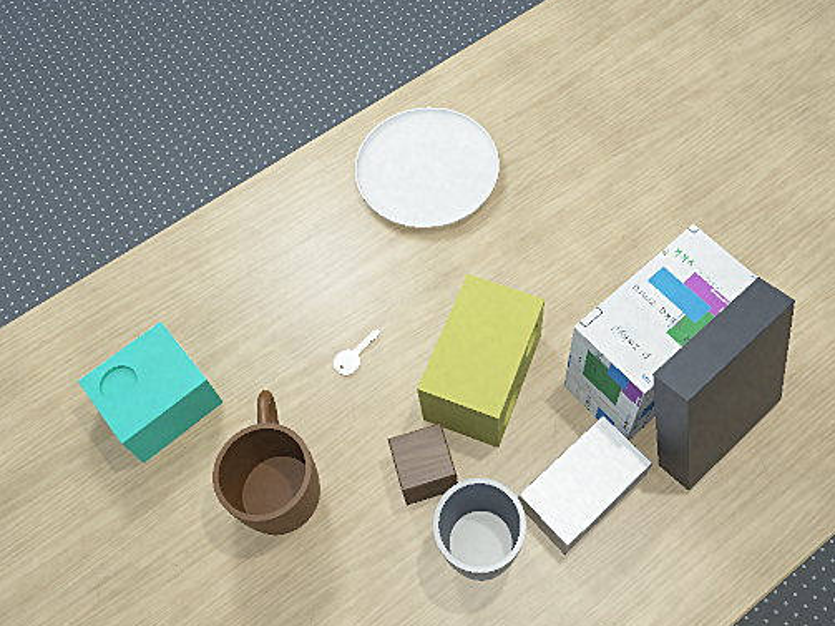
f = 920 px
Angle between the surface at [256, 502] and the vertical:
90°
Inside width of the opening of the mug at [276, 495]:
68 mm
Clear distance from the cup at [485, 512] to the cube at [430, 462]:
15 mm
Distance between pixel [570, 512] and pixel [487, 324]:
161 mm
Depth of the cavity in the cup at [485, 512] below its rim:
64 mm
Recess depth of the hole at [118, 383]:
6 mm
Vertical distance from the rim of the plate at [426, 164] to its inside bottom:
12 mm
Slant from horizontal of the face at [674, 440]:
90°
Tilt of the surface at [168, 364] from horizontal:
0°
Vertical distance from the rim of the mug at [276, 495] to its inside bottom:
63 mm
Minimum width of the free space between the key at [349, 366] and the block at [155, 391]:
102 mm
